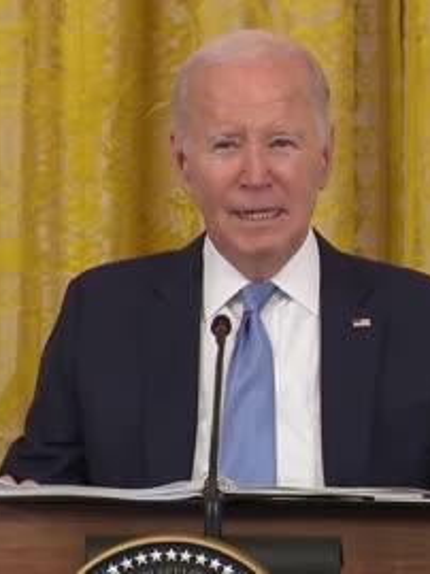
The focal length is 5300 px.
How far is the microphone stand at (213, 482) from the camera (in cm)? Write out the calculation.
Opposite edges: (221, 314), (211, 538)
Actual size ≈ 20.5 cm
Size in pixels = √((221 − 211)² + (538 − 314)²) = 224 px
Distance = focal length × actual size / size in pixels = 5300 × 20.5 / 224 = 485.0 cm
